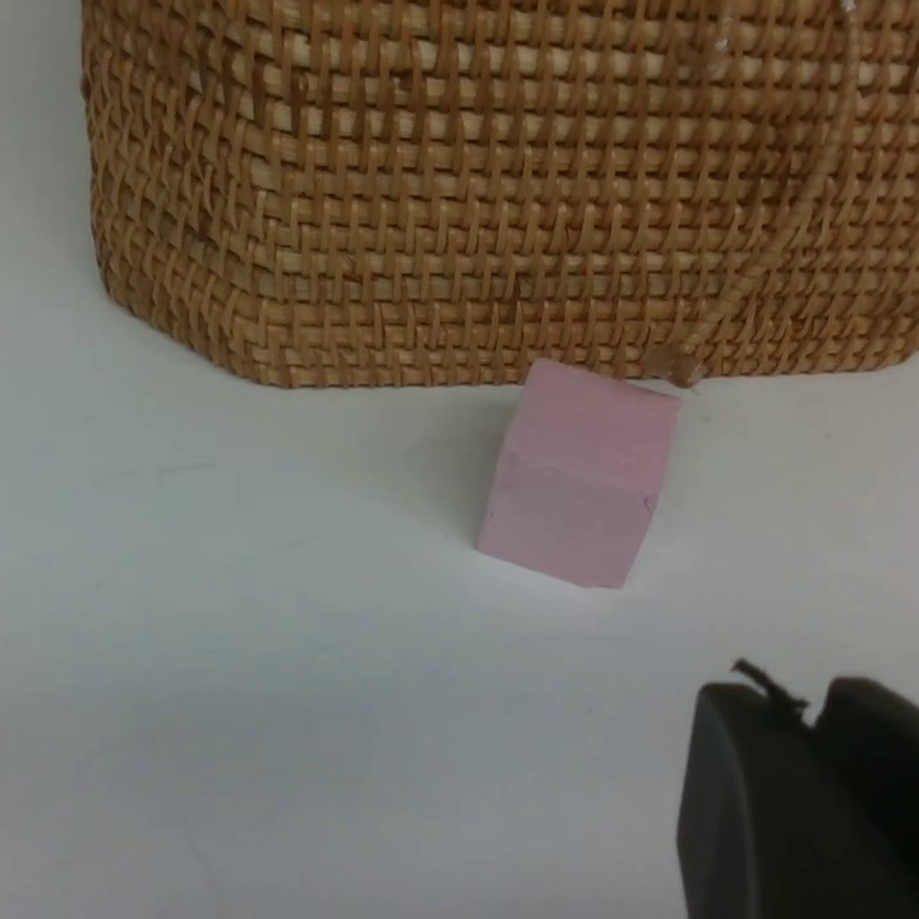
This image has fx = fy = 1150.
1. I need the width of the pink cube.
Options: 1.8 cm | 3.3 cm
3.3 cm
